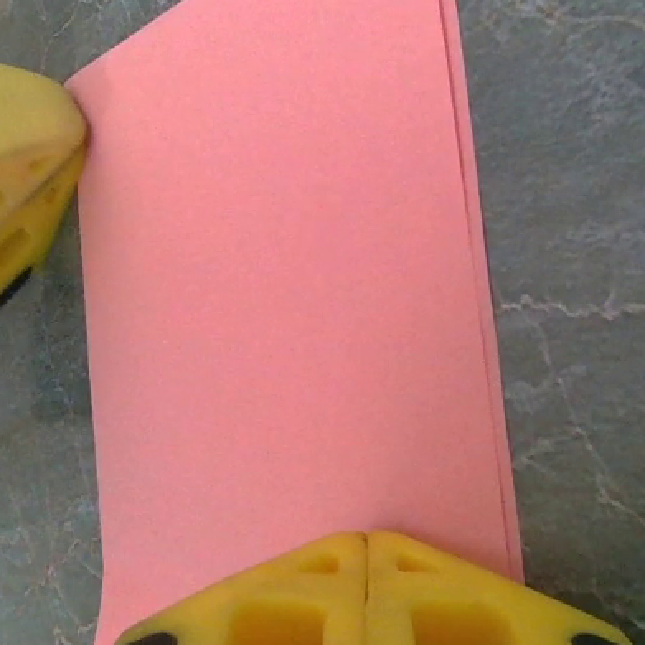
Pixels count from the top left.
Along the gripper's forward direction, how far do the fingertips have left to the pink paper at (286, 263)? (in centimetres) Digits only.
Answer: 1.3
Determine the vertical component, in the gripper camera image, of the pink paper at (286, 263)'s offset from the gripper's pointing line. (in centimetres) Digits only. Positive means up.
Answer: 4.2
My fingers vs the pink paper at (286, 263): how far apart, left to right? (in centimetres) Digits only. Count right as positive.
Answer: -1.2
